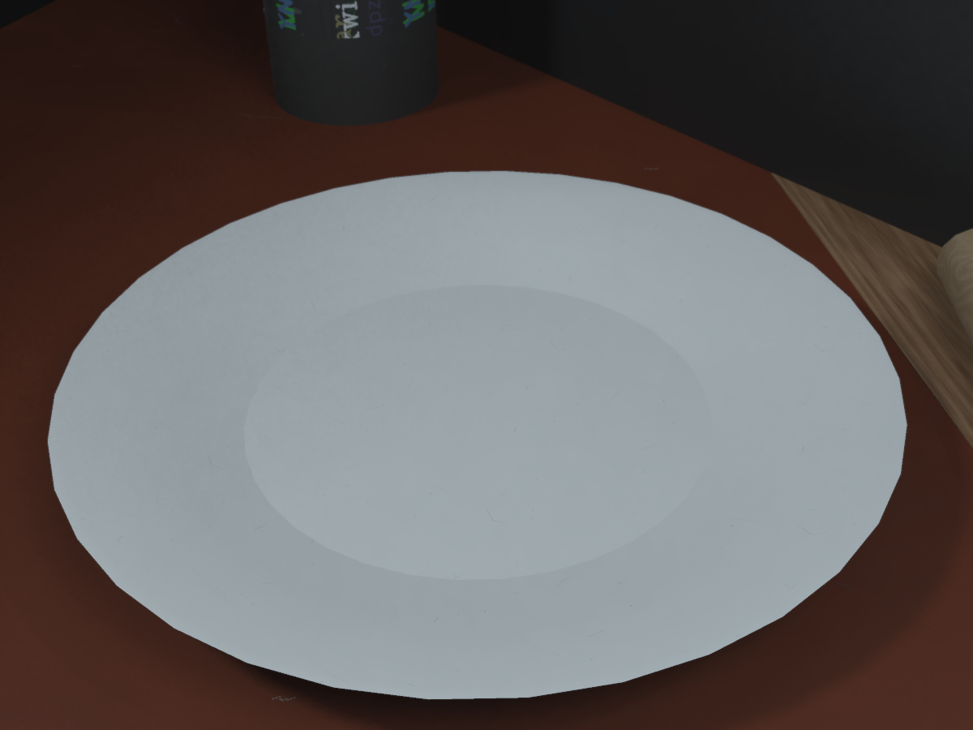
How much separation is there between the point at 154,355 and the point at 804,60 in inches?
10.37

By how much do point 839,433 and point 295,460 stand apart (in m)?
0.154

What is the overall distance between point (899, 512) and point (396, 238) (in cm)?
19.7

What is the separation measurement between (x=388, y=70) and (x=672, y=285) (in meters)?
0.186

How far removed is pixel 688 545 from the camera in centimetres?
32.2

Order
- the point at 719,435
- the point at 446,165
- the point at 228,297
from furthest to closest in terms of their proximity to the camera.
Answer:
the point at 446,165 > the point at 228,297 > the point at 719,435

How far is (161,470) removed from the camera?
34.4 cm

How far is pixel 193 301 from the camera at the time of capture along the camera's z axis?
40.6 cm

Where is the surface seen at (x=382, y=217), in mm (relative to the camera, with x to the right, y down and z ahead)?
(-38, -53, 448)

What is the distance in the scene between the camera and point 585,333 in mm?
408

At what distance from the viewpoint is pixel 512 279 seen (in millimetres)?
434

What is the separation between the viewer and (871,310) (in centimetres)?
42.4

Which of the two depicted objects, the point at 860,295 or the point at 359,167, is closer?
the point at 860,295

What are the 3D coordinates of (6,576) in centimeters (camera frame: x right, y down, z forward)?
(-12.7, 5.6, 32.9)

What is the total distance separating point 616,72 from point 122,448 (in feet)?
0.984

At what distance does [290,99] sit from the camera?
1.806 ft

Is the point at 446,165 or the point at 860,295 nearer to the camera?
the point at 860,295

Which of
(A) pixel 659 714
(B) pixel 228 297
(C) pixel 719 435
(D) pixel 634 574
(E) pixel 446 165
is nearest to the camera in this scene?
(A) pixel 659 714

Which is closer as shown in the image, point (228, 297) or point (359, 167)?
point (228, 297)

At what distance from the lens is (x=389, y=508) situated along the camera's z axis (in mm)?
342

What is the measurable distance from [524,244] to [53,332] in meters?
0.164

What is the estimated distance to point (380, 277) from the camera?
432 millimetres

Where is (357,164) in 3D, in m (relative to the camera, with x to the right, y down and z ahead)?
(-0.054, -0.083, 0.516)
